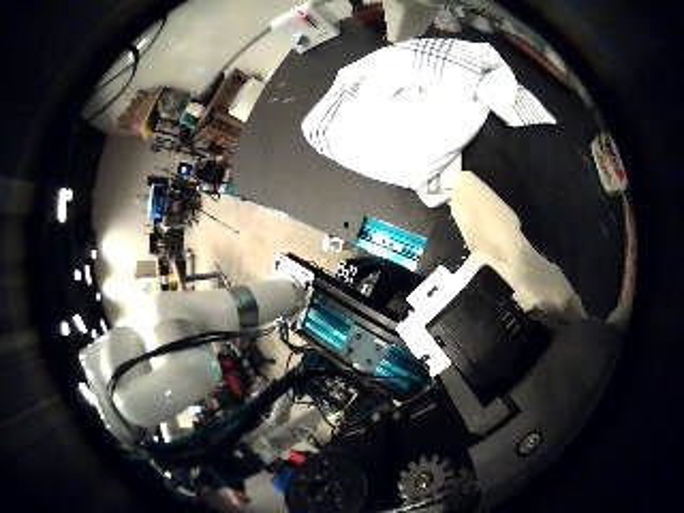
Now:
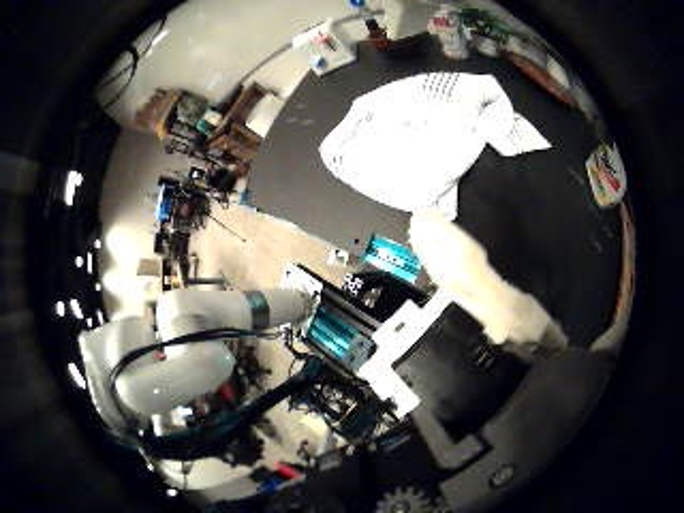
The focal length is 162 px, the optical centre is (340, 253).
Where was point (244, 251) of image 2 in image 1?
[239, 242]
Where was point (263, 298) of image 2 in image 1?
[251, 294]
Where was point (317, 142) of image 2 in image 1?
[299, 120]
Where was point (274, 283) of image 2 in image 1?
[267, 275]
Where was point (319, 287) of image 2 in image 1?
[310, 277]
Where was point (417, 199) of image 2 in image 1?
[416, 172]
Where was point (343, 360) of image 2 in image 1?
[340, 351]
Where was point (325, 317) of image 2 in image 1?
[320, 308]
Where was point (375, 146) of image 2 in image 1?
[362, 117]
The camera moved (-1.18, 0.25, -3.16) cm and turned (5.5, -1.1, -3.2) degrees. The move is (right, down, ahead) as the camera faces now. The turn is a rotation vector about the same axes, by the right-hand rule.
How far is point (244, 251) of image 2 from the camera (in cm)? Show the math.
Same point in image 1: (239, 242)
Lens distortion: too large to triangulate
Depth ≈ 185.4 cm
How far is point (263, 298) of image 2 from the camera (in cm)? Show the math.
Same point in image 1: (251, 294)
Lens distortion: too large to triangulate
Depth ≈ 30.8 cm
